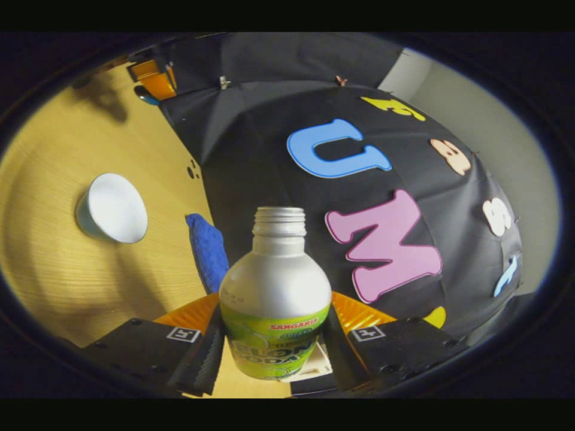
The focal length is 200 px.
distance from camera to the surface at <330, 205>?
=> 0.583 meters
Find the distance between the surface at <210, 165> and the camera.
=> 0.631 meters
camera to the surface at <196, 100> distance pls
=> 0.507 meters
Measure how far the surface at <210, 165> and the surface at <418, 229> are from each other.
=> 0.764 meters
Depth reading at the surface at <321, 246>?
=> 0.554 meters
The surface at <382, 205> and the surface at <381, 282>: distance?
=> 0.272 meters
